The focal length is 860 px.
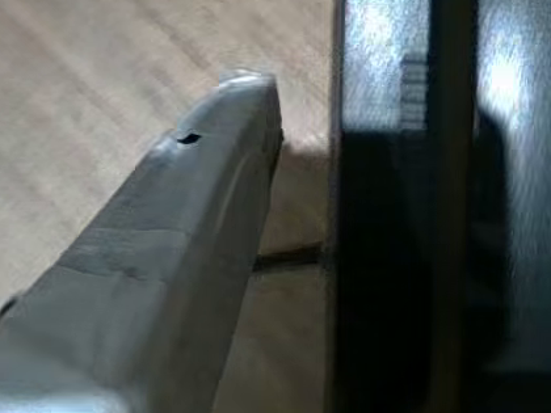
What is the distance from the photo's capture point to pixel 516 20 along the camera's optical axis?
148 millimetres

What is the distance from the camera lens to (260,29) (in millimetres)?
232

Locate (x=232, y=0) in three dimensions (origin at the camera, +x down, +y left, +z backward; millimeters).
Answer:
(-55, 10, -234)

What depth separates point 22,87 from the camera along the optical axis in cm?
24.0

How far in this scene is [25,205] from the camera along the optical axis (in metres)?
0.240

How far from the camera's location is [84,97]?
240 mm

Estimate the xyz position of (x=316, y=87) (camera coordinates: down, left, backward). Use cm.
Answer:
(-3.1, -1.2, -22.7)

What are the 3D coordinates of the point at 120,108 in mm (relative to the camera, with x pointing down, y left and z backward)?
(-26, 39, -239)

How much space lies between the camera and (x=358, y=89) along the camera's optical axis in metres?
0.169

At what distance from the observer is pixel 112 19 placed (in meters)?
0.240

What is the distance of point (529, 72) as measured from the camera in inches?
5.81

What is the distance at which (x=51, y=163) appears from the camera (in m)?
0.240
